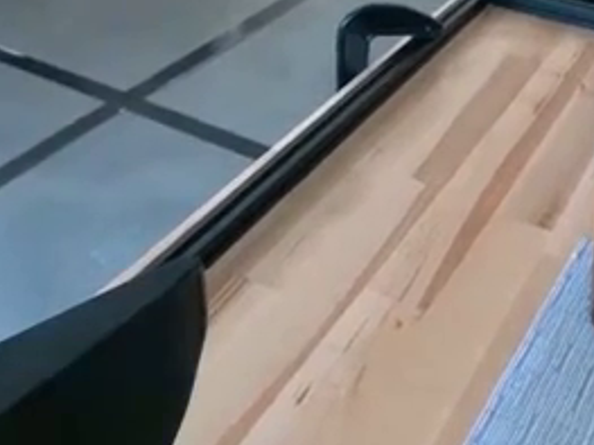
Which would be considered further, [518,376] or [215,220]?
[215,220]

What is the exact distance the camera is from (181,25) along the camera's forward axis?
2.786 metres

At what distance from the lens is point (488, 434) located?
39.6cm

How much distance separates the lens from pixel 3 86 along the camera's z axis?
2.496 m

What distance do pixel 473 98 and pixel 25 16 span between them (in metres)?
2.598

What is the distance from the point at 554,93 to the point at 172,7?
2.469 meters

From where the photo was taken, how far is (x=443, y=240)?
515mm

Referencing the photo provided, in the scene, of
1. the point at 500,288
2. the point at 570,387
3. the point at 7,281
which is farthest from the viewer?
the point at 7,281

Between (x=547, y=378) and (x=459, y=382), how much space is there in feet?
0.171

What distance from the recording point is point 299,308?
0.479m

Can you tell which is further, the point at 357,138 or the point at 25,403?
the point at 357,138

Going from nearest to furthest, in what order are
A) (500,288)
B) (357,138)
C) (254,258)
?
(500,288)
(254,258)
(357,138)

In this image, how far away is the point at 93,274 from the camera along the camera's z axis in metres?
1.816

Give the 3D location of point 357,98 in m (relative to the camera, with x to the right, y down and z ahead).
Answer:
(0.055, -0.109, 0.639)

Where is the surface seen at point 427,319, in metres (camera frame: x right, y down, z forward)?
(0.084, 0.062, 0.462)

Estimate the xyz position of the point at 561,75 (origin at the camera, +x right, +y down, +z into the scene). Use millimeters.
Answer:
(259, -143, 680)

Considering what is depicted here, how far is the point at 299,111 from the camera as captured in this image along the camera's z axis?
2.302 metres

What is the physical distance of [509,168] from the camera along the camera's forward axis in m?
0.572

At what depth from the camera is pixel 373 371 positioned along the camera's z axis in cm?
43.6

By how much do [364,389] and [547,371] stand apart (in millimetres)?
109

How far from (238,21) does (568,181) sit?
2389 millimetres

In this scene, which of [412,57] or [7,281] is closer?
[412,57]

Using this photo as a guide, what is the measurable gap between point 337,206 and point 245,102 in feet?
6.062
